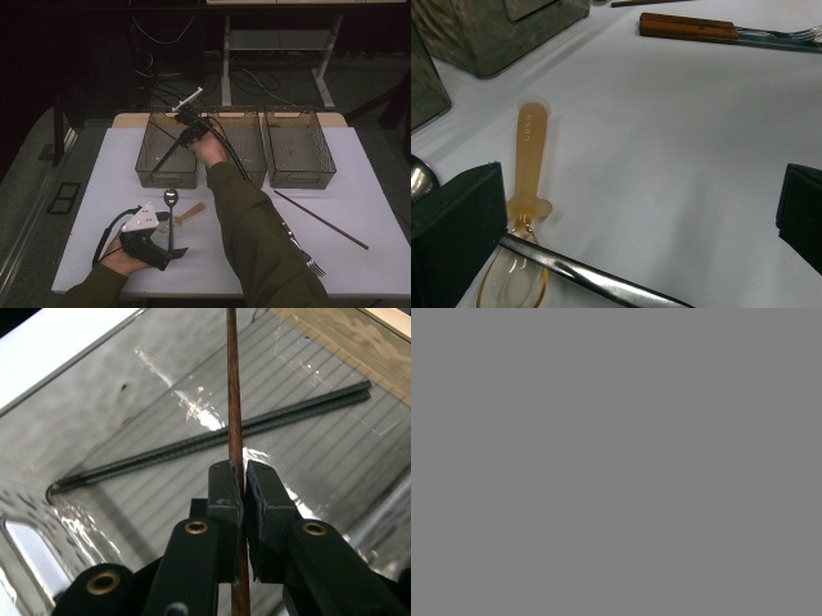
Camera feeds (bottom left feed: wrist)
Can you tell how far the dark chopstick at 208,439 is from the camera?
200 mm

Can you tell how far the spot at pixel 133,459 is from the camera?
200 mm

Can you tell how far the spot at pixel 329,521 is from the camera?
178 mm

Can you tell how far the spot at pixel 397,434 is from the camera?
193 mm

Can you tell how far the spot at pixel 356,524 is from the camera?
176 mm

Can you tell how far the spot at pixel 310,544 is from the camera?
61 mm

